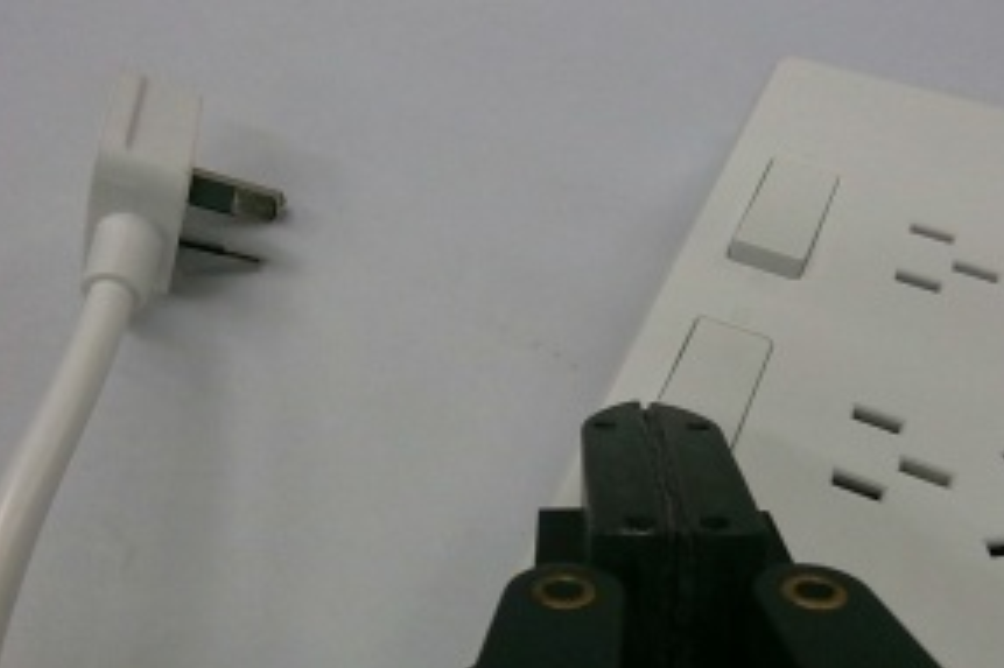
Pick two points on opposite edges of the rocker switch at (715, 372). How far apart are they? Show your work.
Real size ≈ 1.4 cm
Edge pixels: (680, 355), (755, 393)
Apparent size = √((755 − 680)² + (393 − 355)²) = 84 px
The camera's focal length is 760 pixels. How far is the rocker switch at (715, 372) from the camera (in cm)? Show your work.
Distance = focal length × real size ÷ apparent size = 760 × 1.4 ÷ 84 = 12.7 cm
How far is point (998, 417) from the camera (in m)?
0.121
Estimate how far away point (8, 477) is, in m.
0.109
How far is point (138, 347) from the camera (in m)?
0.161
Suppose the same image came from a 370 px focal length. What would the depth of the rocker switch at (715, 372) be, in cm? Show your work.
Distance = focal length × real size ÷ apparent size = 370 × 1.4 ÷ 84 = 6.2 cm
